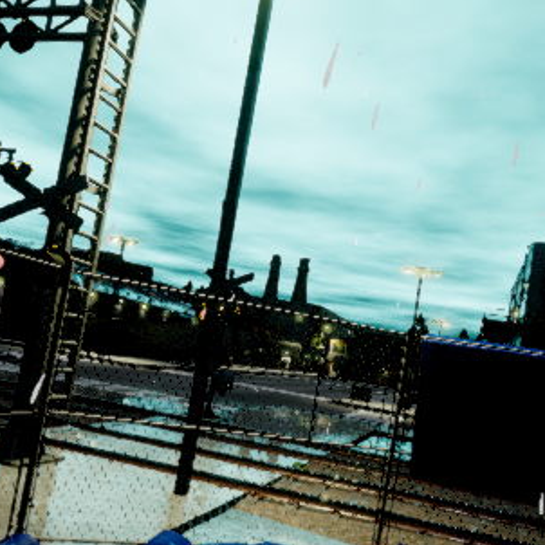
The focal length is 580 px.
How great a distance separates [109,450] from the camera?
11.6 m

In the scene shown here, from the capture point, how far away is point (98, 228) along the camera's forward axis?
1060 centimetres

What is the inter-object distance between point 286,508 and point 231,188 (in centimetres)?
539

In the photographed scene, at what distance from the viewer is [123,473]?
987 cm

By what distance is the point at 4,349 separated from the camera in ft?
136

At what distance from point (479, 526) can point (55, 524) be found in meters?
7.19

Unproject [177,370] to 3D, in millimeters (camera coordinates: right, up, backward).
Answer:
(-7951, -8579, -49001)

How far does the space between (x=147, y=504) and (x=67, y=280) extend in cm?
375

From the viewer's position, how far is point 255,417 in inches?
836

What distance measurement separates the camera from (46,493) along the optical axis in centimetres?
809

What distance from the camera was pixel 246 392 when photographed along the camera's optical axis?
36724 millimetres

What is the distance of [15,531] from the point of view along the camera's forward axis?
6.12 meters

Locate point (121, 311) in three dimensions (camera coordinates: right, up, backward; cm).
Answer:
(-1682, -470, -6580)

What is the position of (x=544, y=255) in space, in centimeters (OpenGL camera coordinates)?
(2222, 122, -4629)

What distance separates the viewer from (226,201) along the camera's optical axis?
9713 millimetres

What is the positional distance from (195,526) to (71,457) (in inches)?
141
